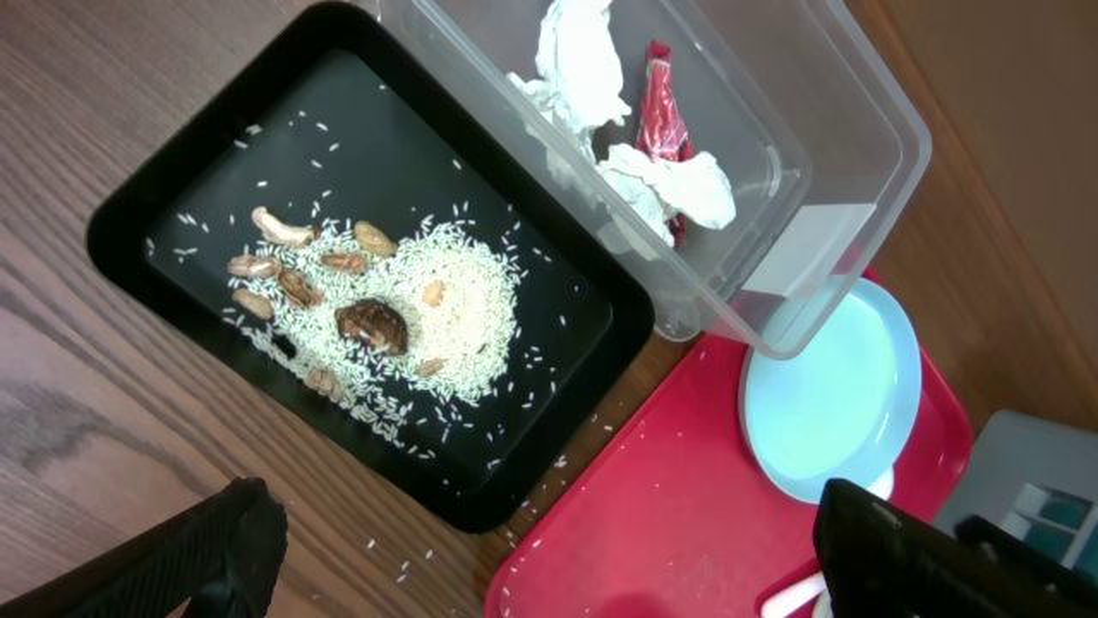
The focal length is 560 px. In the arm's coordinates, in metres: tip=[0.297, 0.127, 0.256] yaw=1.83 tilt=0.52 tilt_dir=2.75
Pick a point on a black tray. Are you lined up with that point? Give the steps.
Black tray: pixel (421, 160)
Going straight down, the gripper lands at: (408, 346)
Gap right in the image ≈ 0.007 m
Gap up in the image ≈ 0.114 m
Image right, in the arm's axes = (cos(yaw), sin(yaw)) = (cos(1.83), sin(1.83)) = (-0.256, 0.967)
Image up, in the arm's axes = (-sin(yaw), cos(yaw)) = (-0.967, -0.256)
Move = gap right × image right + gap up × image up = 0.007 × (-0.256, 0.967) + 0.114 × (-0.967, -0.256) = (-0.112, -0.022) m
Goal = tip + move = (0.297, 0.127) + (-0.112, -0.022) = (0.185, 0.105) m
Distance to move = √((-0.112)² + (-0.022)²) = 0.114 m
Lined up (within 0.02 m)? 0.114 ≥ 0.02, so no
